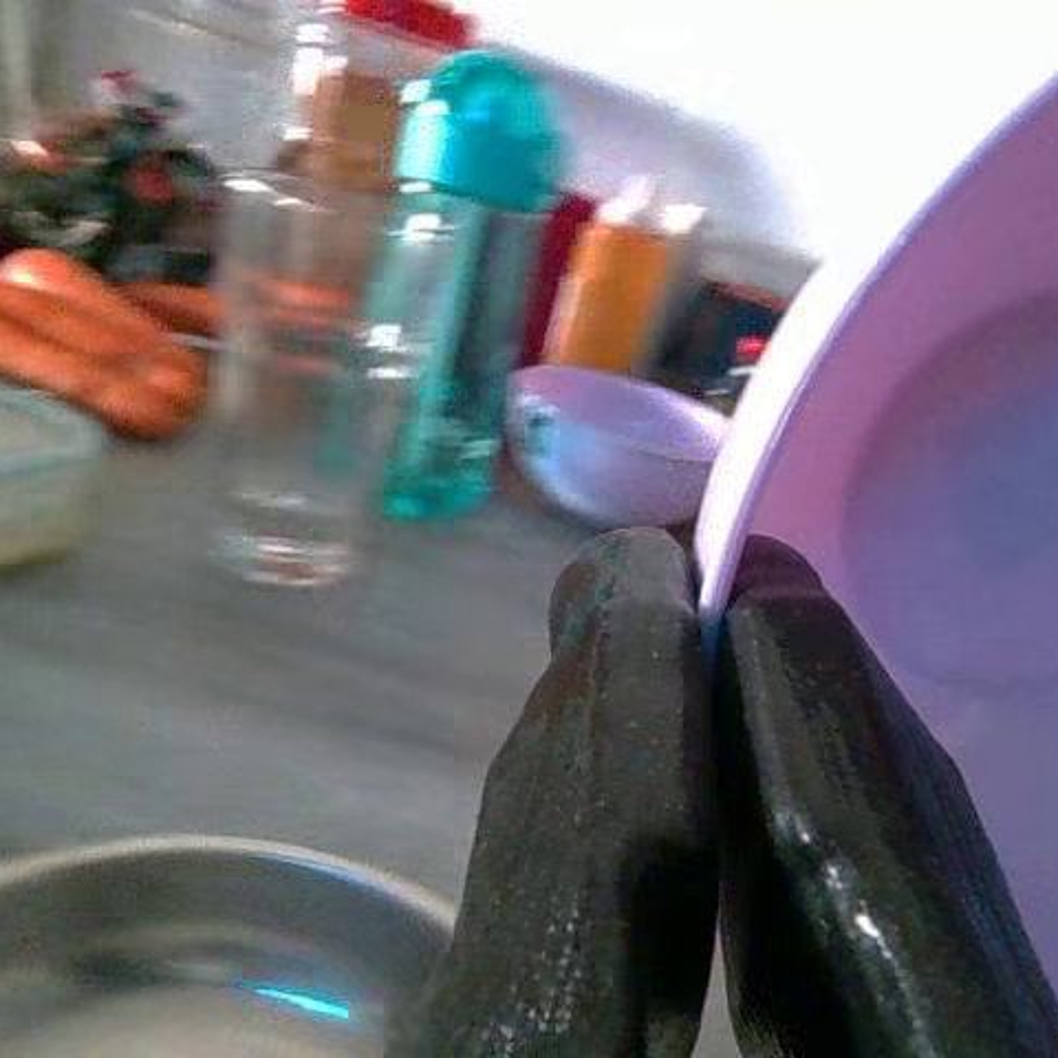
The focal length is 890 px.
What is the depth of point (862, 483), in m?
0.126
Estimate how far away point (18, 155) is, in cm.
55.2
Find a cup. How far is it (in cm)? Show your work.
Pixel: (298, 236)
Endpoints: (218, 376), (363, 382)
Size in the image = sqrt((363 - 218)^2 + (382 - 376)^2) = 145 px
Real size ≈ 5.4 cm
Depth = focal length * real size / size in the image = 890 * 5.4 / 145 = 33.1 cm
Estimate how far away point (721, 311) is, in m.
0.572
